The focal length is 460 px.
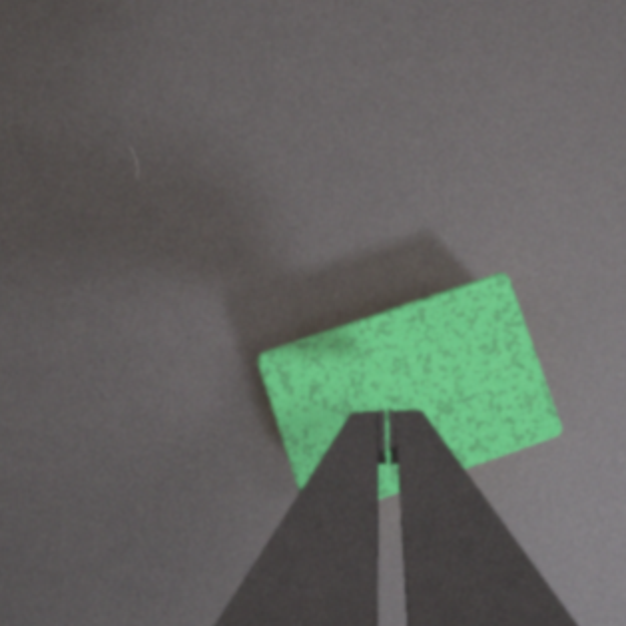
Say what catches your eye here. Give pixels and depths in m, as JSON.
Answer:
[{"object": "sponge", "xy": [417, 367], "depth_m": 0.151}]

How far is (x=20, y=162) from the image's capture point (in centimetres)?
21.7

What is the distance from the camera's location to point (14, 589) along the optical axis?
0.677 ft

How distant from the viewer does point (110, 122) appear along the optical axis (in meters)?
0.213

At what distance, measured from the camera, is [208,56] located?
209 millimetres
